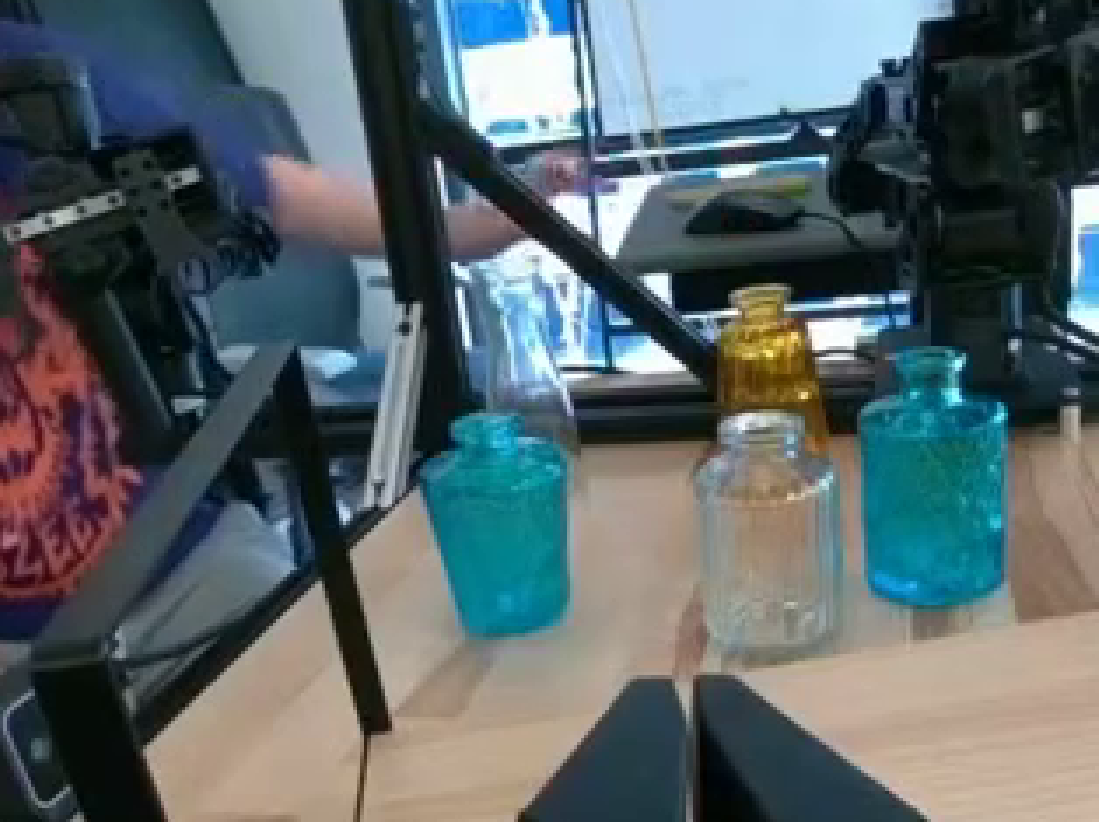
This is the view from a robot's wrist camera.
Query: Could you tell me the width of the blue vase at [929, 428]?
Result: 5.8 centimeters
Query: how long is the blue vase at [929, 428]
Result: 11.4 centimeters
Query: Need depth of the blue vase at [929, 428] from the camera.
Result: 48.9 centimeters
